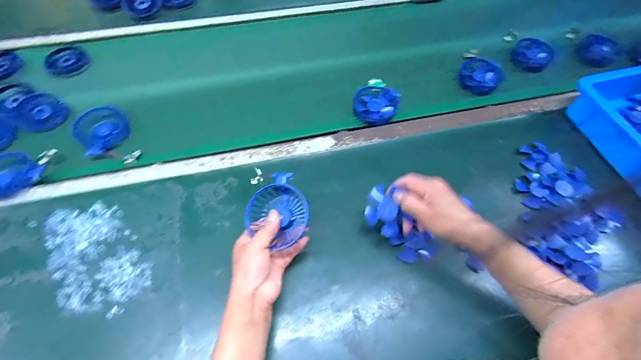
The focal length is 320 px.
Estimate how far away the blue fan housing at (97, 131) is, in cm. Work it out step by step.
Edges: (79, 143), (125, 114)
Real span ≈ 10.2 cm
Apparent span = √((125 − 79)² + (143 − 114)²) = 54 px
Distance = focal length × real span / apparent span = 320 × 10.2 / 54 = 60.4 cm
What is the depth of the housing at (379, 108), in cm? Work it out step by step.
Edges: (352, 104), (399, 104)
Real span ≈ 9.7 cm
Apparent span = 399 − 352 = 47 px
Distance = focal length × real span / apparent span = 320 × 9.7 / 47 = 66.0 cm
